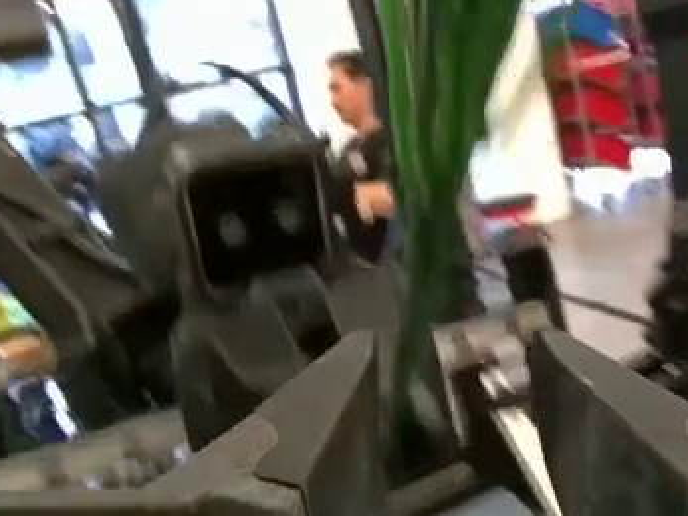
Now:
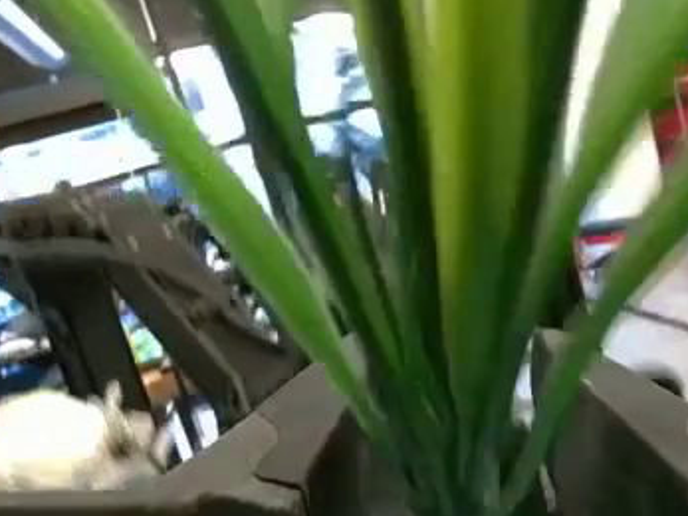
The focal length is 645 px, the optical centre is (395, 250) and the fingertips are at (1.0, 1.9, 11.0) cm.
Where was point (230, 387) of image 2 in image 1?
[75, 319]
